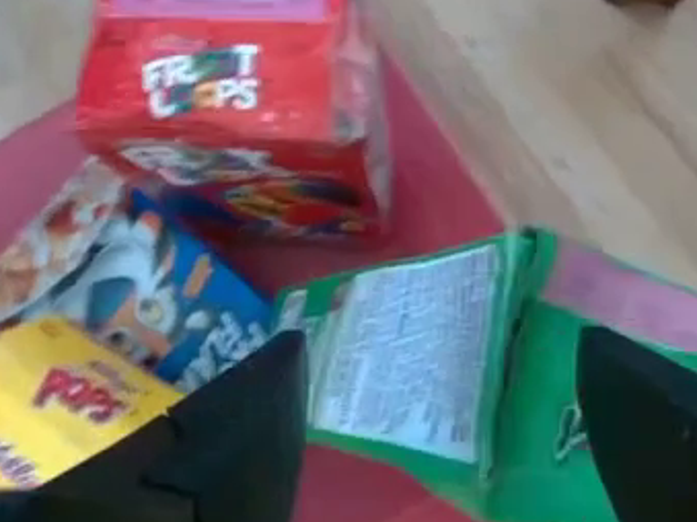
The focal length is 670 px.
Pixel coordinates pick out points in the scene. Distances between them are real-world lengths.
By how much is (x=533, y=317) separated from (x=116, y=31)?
12.2 centimetres

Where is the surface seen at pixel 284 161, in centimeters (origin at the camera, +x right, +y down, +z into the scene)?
(-1.6, -2.6, 17.0)

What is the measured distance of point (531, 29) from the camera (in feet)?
0.916

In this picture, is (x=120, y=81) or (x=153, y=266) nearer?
(x=120, y=81)

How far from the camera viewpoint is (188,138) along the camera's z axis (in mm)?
161

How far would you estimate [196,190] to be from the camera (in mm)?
205

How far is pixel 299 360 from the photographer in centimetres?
9.6

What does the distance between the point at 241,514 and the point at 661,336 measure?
84 mm

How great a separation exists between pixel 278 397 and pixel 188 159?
4.19 inches

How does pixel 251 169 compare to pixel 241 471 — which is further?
pixel 251 169

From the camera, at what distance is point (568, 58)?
274 mm

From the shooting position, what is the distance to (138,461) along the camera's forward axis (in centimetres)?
6.6

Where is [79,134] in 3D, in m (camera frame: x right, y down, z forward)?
(-0.065, -0.031, 0.163)

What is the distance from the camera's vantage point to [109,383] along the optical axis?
0.625 feet

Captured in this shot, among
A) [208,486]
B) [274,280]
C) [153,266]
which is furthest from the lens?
[274,280]

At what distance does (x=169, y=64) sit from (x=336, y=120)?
43 millimetres

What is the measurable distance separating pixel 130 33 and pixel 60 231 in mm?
101

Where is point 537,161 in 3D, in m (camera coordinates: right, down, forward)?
(0.077, -0.041, 0.267)

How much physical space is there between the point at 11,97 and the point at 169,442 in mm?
290

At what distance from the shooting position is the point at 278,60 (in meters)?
0.155

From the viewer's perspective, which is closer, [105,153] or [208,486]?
[208,486]

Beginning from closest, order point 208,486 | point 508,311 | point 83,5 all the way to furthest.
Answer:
point 208,486, point 508,311, point 83,5

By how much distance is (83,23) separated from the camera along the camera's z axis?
31.1 centimetres
